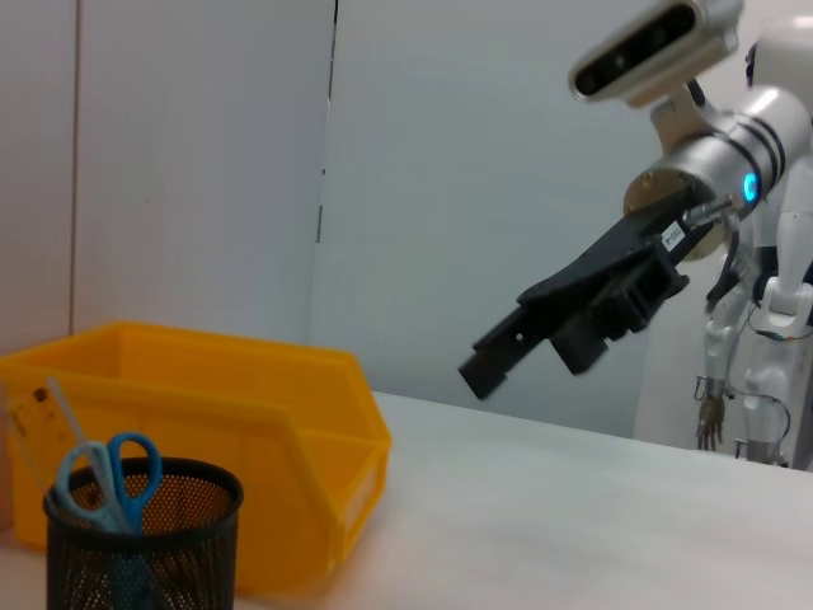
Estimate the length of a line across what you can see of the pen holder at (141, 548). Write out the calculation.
Physical size ≈ 7.4 cm
Edges: (47, 533), (236, 533)
Size in the image = 236 - 47 = 189 px
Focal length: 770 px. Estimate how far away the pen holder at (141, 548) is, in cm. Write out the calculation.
Depth = focal length · physical size / size in the image = 770 · 7.4 / 189 = 30.1 cm
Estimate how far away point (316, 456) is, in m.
0.550
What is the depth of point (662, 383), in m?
2.535
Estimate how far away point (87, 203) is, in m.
0.533
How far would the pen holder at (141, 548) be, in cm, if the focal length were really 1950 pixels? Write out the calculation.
Depth = focal length · physical size / size in the image = 1950 · 7.4 / 189 = 76.3 cm
